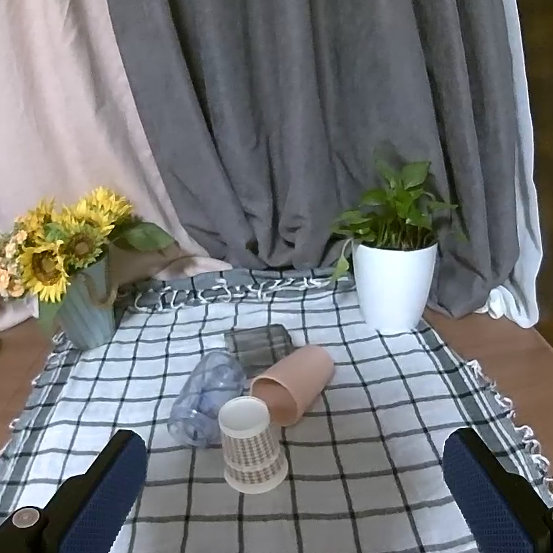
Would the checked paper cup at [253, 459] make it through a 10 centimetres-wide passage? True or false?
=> true
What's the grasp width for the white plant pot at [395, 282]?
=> 12.0 centimetres
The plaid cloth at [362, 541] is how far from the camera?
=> 35.1 centimetres
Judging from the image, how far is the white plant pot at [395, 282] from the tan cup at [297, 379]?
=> 23.3 centimetres
